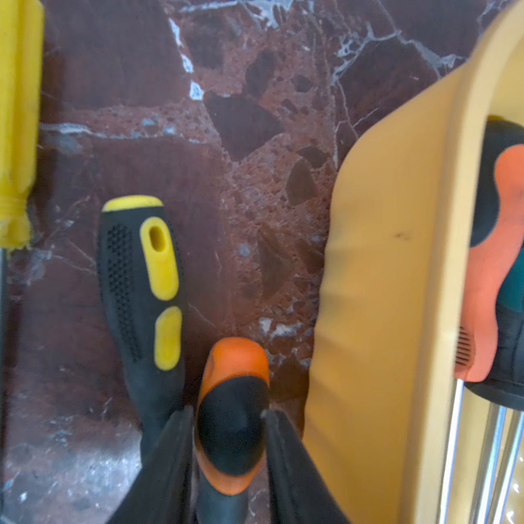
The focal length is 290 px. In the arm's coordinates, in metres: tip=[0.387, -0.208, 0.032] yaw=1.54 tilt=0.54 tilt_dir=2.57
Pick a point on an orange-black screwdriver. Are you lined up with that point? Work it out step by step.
Orange-black screwdriver: pixel (234, 363)
Where the gripper would land: (227, 426)
Error right in the image ≈ 0.002 m
Error up in the image ≈ 0.018 m
Image right, in the arm's axes = (cos(yaw), sin(yaw)) = (cos(1.54), sin(1.54)) = (0.031, 1.000)
Image up, in the arm's axes = (-sin(yaw), cos(yaw)) = (-1.000, 0.031)
Move = error right × image right + error up × image up = 0.002 × (0.031, 1.000) + 0.018 × (-1.000, 0.031) = (-0.018, 0.003) m
Goal = tip + move = (0.387, -0.208) + (-0.018, 0.003) = (0.369, -0.205) m
Length of the move = √((-0.018)² + 0.003²) = 0.018 m
Lined up (within 0.02 m)? 0.018 < 0.02, so yes
